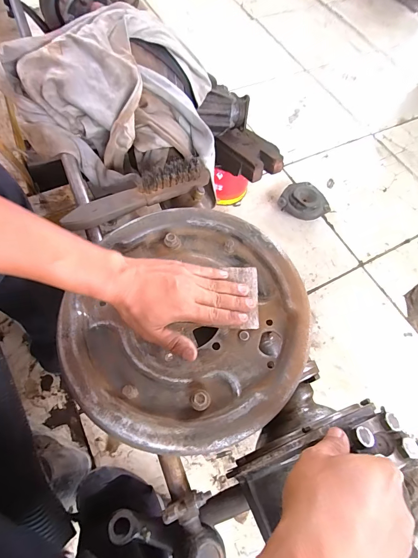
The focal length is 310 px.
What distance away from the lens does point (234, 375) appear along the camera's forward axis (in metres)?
0.36

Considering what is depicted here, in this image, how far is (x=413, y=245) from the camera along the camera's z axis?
2.843ft

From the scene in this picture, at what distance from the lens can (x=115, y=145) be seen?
0.50 metres

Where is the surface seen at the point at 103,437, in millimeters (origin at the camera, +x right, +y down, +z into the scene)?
(-215, 322, 630)

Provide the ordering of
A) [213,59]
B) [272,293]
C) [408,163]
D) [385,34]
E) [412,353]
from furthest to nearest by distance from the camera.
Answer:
[385,34]
[213,59]
[408,163]
[412,353]
[272,293]

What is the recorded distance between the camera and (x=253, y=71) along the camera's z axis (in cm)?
112.4

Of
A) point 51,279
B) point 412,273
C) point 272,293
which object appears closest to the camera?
point 51,279

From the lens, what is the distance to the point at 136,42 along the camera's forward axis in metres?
0.50

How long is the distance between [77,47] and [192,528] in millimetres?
662

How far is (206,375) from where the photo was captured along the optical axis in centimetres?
35.7

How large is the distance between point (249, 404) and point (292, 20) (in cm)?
151.5

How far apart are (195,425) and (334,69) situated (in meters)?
1.29

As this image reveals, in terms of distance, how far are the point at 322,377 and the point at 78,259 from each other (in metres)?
0.61

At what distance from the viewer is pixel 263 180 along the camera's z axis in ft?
3.08

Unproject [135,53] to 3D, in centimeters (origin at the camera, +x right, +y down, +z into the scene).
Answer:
(-12.0, -36.9, 50.7)

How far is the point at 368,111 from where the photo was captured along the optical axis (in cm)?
108.9

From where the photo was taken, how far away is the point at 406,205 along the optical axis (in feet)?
3.02

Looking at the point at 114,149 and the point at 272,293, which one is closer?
the point at 272,293

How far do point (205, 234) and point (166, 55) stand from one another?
33.6 cm

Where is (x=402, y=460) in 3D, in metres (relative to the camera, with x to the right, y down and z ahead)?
(0.183, 0.171, 0.292)

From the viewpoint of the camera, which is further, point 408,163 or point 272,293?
point 408,163

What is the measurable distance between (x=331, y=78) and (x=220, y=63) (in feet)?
1.34

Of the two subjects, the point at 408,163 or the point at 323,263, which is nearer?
the point at 323,263
